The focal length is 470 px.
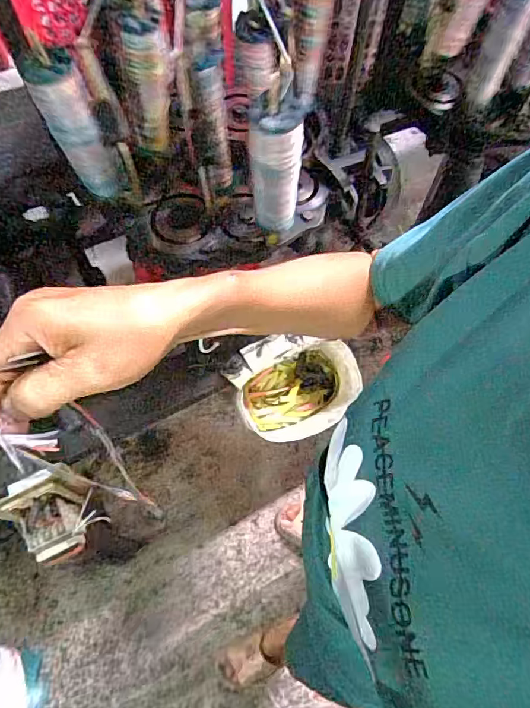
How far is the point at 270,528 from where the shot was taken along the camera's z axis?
1.175 m

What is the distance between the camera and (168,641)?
1.079 meters

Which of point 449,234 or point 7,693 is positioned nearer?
point 7,693

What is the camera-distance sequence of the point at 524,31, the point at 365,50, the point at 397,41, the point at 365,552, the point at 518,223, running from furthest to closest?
1. the point at 365,50
2. the point at 397,41
3. the point at 524,31
4. the point at 365,552
5. the point at 518,223

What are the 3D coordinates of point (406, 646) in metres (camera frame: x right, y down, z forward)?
(0.074, 0.151, 0.240)

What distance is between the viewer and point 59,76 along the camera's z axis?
0.402 metres

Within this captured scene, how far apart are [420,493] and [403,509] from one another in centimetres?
1.5

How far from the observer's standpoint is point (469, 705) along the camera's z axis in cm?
20.9

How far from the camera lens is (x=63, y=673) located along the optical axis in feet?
3.494

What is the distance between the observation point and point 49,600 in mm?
1108

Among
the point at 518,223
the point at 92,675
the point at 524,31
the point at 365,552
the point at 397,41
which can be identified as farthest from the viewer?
the point at 92,675

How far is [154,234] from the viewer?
553 millimetres

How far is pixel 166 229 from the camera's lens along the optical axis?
55.9cm

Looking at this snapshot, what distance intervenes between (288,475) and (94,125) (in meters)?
0.977

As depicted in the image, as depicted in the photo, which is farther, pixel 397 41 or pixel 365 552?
pixel 397 41

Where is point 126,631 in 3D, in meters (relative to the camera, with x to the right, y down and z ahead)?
(-0.312, 0.628, 1.094)

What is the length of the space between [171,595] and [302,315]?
3.293 ft

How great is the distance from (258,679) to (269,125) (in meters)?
1.065

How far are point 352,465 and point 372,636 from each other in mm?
96

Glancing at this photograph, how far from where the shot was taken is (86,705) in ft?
3.425

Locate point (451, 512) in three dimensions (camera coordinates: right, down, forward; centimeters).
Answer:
(9.4, 8.0, 23.2)

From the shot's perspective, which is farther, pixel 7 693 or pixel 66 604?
pixel 66 604

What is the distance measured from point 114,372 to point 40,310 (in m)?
0.045
